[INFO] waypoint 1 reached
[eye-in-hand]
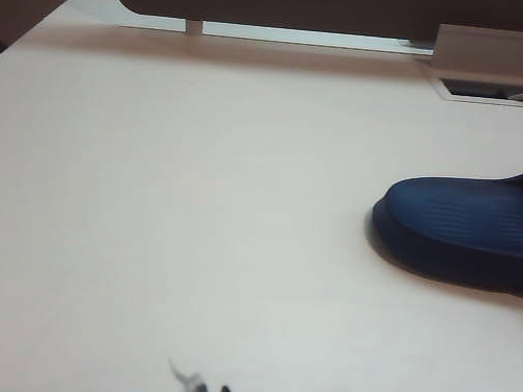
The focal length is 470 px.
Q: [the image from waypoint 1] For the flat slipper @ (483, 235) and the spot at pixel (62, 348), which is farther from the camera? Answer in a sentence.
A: It's the flat slipper @ (483, 235).
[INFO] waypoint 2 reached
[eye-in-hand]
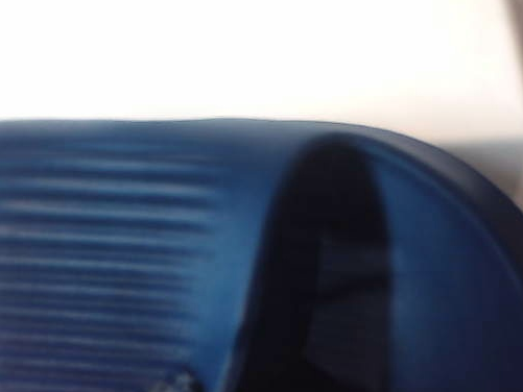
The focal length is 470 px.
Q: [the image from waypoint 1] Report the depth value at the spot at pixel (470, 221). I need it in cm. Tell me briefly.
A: Roughly 30.8 cm.
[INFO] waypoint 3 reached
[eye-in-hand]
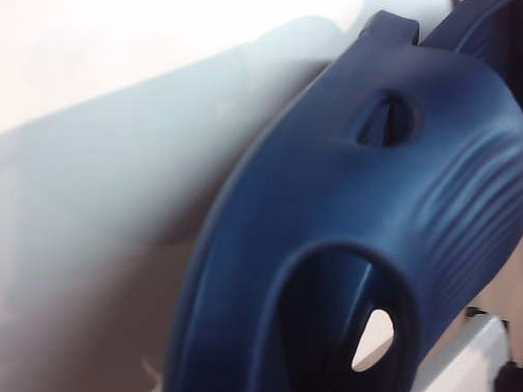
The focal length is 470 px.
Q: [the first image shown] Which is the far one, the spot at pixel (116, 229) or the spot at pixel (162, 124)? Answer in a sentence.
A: The spot at pixel (162, 124) is farther.
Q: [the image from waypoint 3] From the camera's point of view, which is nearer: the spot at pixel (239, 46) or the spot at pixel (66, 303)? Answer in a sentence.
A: The spot at pixel (66, 303) is closer to the camera.
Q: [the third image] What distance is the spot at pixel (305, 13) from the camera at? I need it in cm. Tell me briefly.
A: About 28.3 cm.
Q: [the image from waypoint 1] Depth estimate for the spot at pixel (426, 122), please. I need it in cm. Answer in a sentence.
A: It's roughly 49.7 cm from the lens.
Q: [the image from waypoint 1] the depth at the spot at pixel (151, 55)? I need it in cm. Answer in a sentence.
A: The camera is 58.1 cm from the spot at pixel (151, 55).
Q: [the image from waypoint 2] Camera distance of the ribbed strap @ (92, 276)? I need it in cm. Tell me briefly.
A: About 10.1 cm.
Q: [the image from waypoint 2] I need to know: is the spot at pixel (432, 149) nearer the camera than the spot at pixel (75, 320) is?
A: Nope
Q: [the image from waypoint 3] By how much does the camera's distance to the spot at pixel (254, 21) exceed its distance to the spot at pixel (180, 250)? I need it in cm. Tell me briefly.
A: Roughly 3.7 cm farther from the camera.
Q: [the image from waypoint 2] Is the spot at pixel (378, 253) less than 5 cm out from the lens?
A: Nope
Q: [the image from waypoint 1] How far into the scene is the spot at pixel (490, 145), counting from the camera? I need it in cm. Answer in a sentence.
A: It's roughly 46.8 cm from the lens.
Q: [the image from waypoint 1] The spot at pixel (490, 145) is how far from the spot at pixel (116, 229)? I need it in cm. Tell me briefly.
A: Best guess: 36.2 cm.
